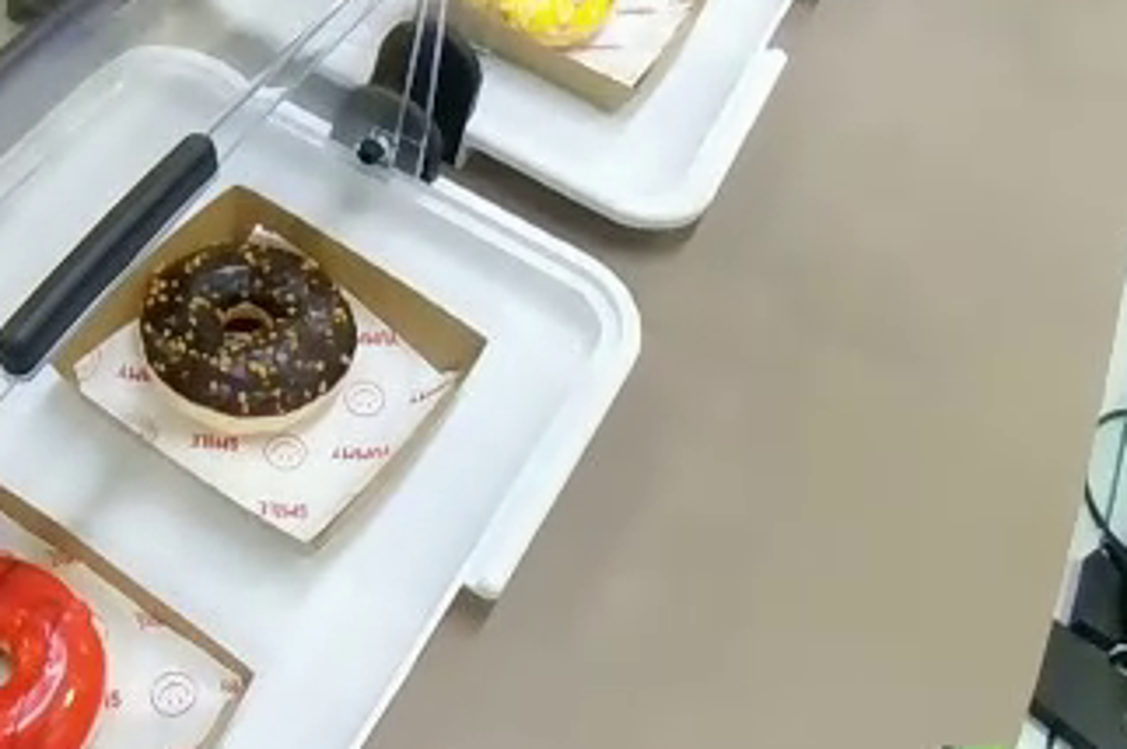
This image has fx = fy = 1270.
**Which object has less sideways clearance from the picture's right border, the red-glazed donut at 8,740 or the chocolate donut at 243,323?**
The chocolate donut.

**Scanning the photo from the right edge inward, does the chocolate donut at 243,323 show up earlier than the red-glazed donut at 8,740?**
Yes.

